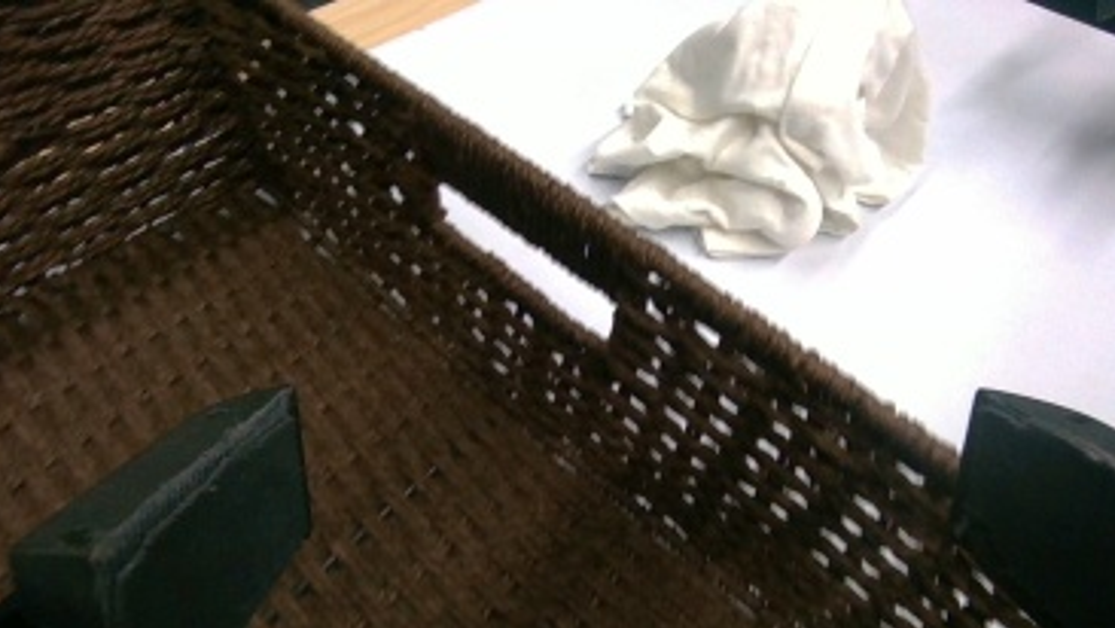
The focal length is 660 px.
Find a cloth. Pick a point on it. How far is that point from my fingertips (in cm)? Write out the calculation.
Where the fingertips would meet: pixel (626, 410), depth: about 11.4 cm
Cloth: pixel (778, 123), depth: about 29.3 cm
Forward = object depth - fingertip depth = 29.3 - 11.4 = 17.9 cm
Right of the fingertips: about 8.3 cm
Down from the fingertips: about -11.5 cm
Total distance = sqrt(forward^2 + right^2 + down^2) = sqrt(17.9^2 + 8.3^2 + (-11.5)^2) = 22.8 cm
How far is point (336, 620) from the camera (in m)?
0.217
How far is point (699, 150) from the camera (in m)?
0.315
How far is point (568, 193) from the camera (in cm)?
17.8
